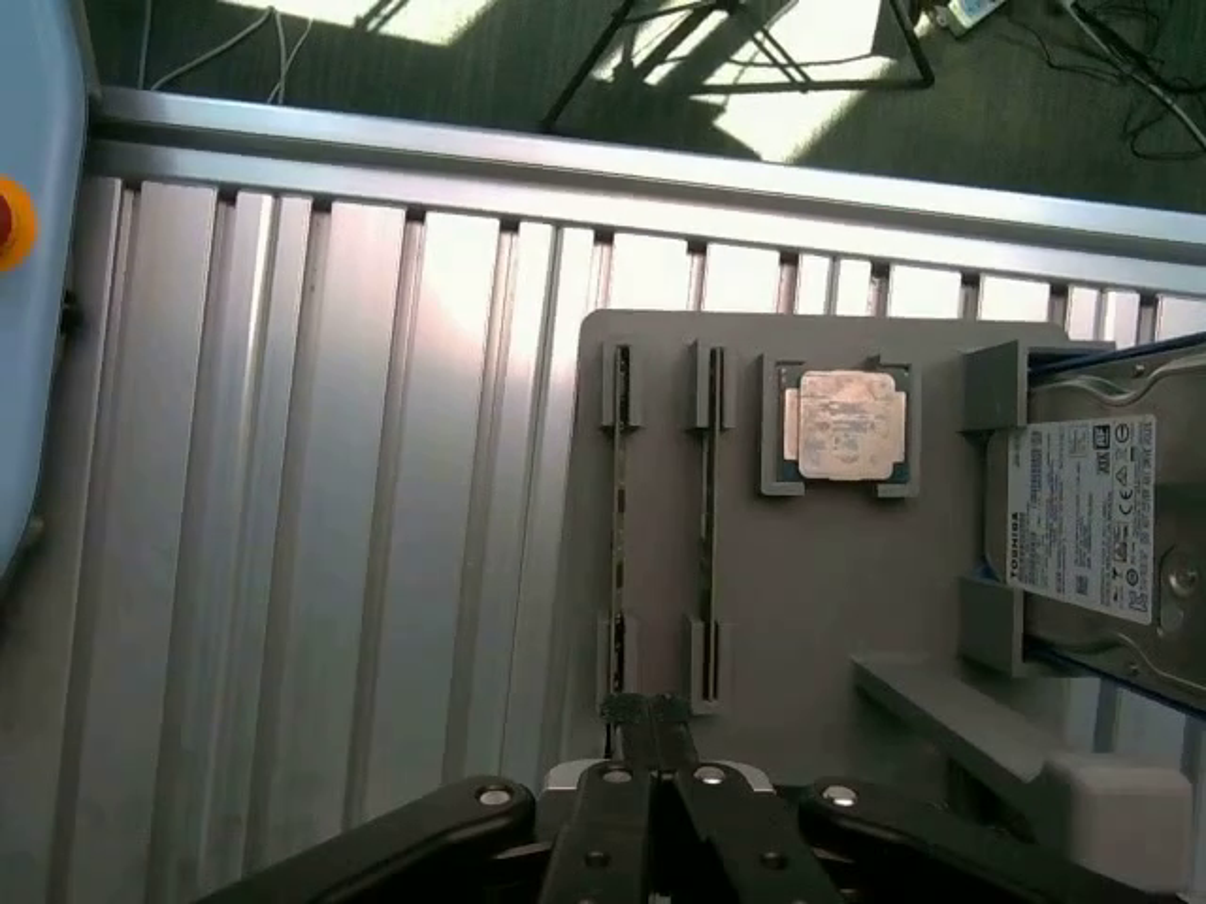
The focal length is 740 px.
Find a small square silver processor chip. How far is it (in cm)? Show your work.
Position in the image: (850, 426)
Opposite edges: (850, 370), (850, 481)
Size in pixels = 481 − 370 = 111 px
Real size ≈ 4.5 cm
Distance = focal length × real size / size in pixels = 740 × 4.5 / 111 = 30.0 cm
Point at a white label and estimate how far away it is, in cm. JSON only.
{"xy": [1093, 520], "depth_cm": 23.9}
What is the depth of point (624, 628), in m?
0.29
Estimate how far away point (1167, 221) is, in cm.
32.5
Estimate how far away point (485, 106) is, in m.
1.16
